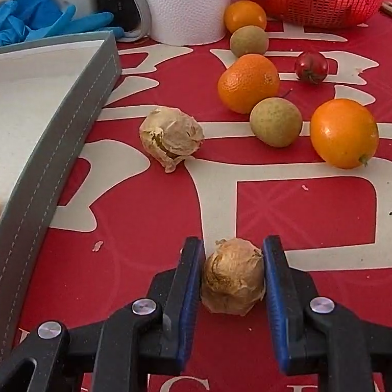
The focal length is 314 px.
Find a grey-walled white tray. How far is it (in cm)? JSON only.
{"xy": [35, 189], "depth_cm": 12.2}
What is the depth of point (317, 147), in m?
0.147
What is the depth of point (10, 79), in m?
0.215
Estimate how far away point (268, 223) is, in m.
0.138
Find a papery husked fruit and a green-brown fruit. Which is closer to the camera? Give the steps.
Papery husked fruit: pixel (234, 280), depth ≈ 10.2 cm
Green-brown fruit: pixel (275, 122), depth ≈ 15.2 cm
Compare the depths: 10.2 < 15.2
Closer: papery husked fruit
